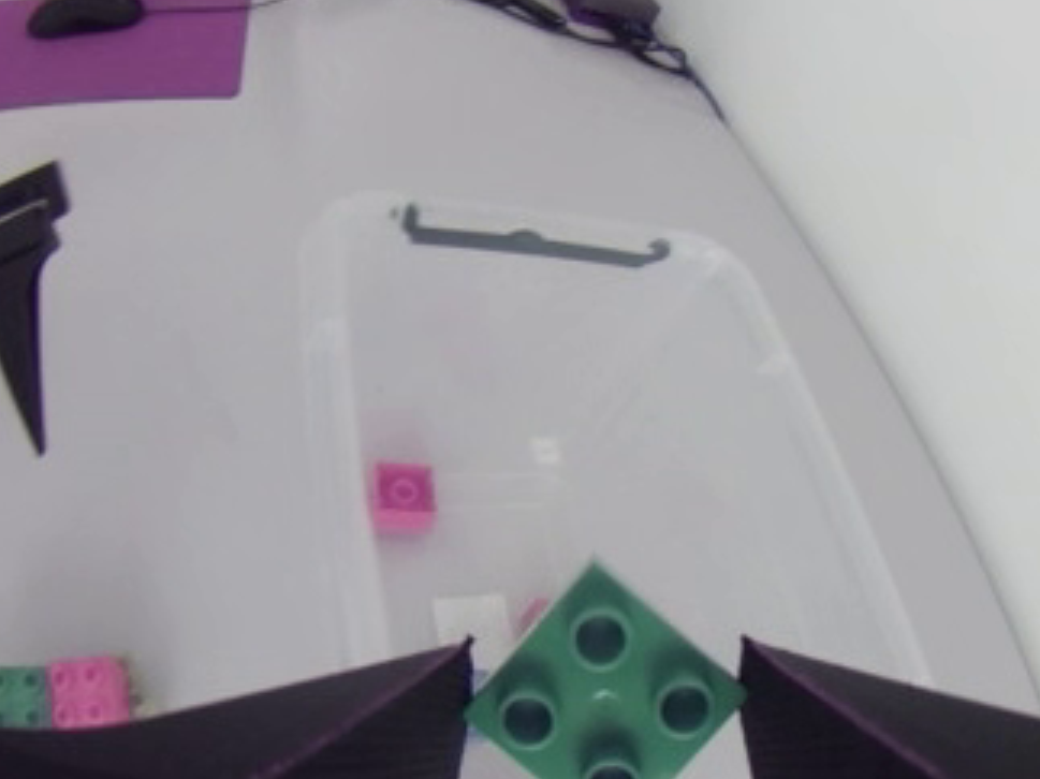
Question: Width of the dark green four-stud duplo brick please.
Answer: 35 mm

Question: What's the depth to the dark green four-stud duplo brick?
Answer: 121 mm

